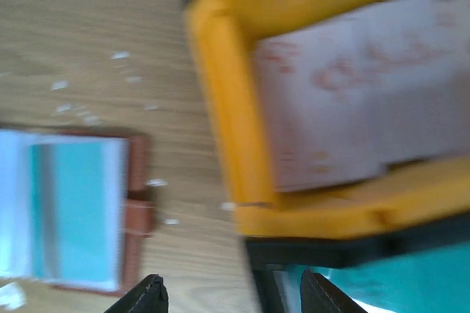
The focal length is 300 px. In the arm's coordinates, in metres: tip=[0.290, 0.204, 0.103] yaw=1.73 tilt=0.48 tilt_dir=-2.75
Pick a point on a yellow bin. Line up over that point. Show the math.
Yellow bin: at (416, 194)
Where the gripper would land: (247, 256)
Error right in the image ~ 0.061 m
Error up in the image ~ 0.030 m
Image right, in the arm's axes = (cos(yaw), sin(yaw)) = (cos(1.73), sin(1.73)) = (-0.159, 0.987)
Image up, in the arm's axes = (-sin(yaw), cos(yaw)) = (-0.987, -0.159)
Move = error right * image right + error up * image up = 0.061 * (-0.159, 0.987) + 0.030 * (-0.987, -0.159) = (-0.039, 0.055) m
New position = tip + move = (0.290, 0.204) + (-0.039, 0.055) = (0.251, 0.259) m
Distance to move = sqrt((-0.039)**2 + 0.055**2) = 0.067 m
Lined up to begin with (within 0.02 m)? 0.067 >= 0.02, so no
